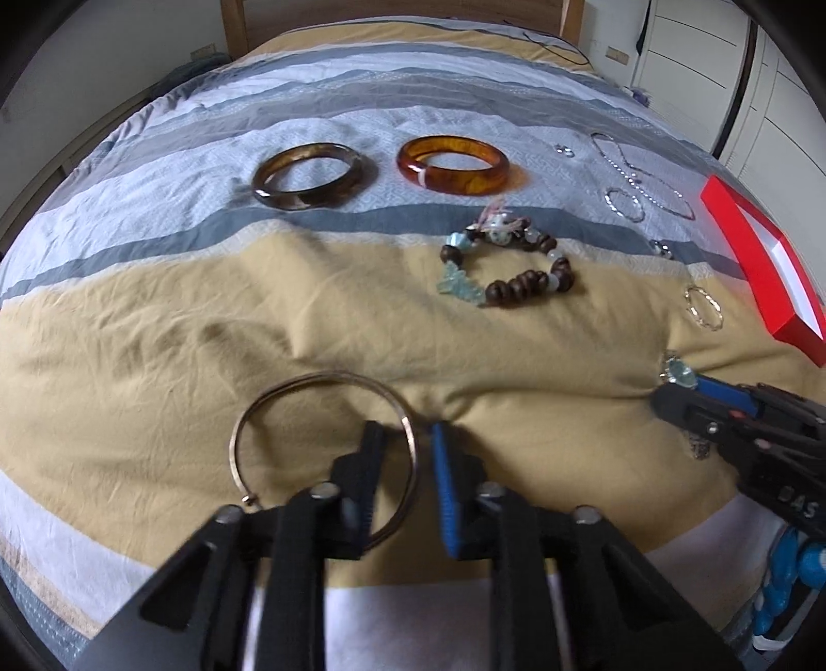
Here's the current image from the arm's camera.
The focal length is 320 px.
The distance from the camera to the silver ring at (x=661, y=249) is 16 cm.
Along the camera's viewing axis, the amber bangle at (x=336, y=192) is 17 cm out.
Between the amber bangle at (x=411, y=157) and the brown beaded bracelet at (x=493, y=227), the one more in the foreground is the brown beaded bracelet.
